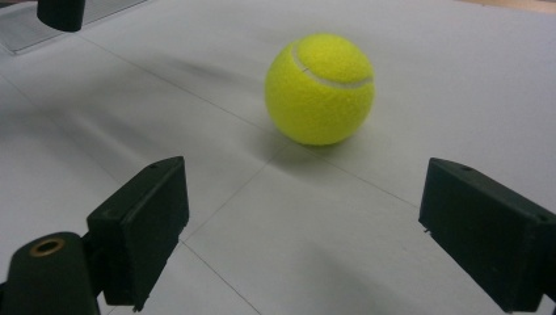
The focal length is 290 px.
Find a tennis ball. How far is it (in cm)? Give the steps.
Pixel: (319, 87)
Edges: (319, 34), (319, 145)
Apparent span = 145 - 34 = 111 px
Physical span ≈ 6.2 cm
Distance from the camera = focal length * physical span / apparent span = 290 * 6.2 / 111 = 16.2 cm
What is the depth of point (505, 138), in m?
0.186
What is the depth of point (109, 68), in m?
0.288
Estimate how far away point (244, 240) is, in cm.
15.2
